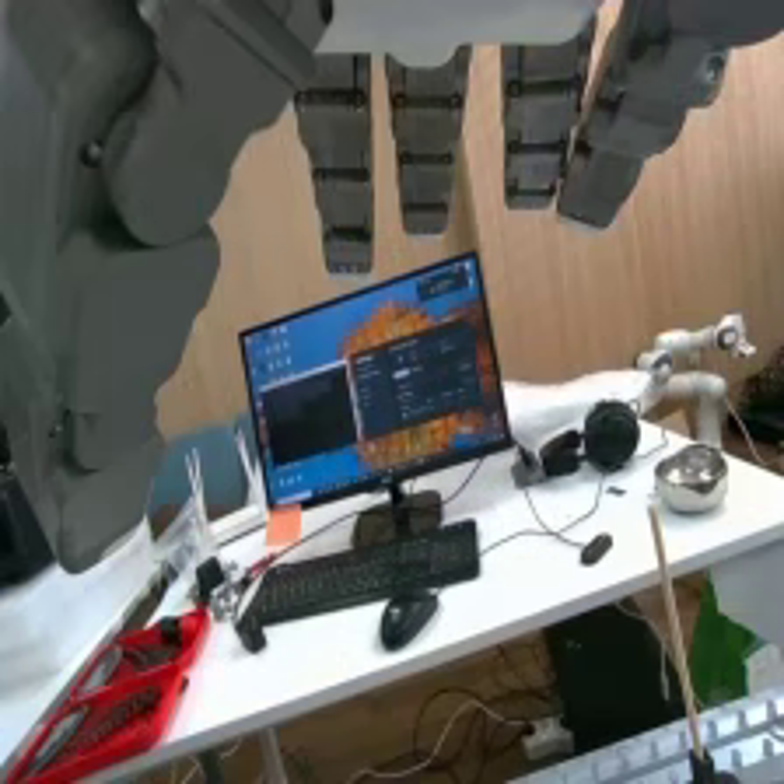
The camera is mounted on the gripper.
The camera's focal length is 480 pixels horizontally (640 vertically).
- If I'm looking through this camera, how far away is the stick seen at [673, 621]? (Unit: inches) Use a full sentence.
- The camera is separated from the stick seen at [673, 621] by 12.0 inches.
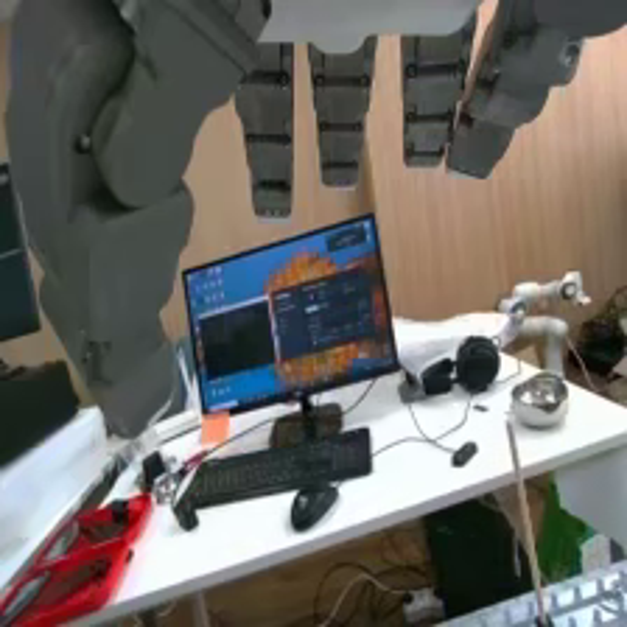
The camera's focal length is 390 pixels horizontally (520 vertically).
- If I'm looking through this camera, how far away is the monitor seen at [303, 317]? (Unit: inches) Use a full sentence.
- The camera is separated from the monitor seen at [303, 317] by 40.6 inches.
